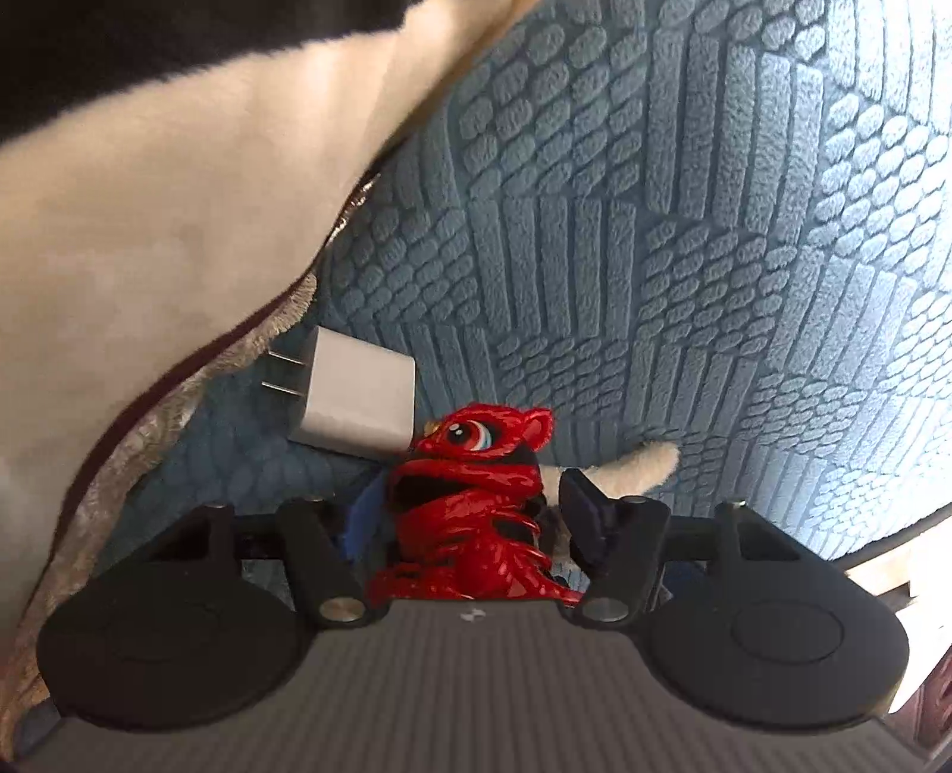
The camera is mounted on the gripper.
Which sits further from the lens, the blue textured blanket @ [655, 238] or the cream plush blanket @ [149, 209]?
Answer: the blue textured blanket
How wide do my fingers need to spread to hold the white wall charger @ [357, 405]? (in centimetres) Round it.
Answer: 6 centimetres
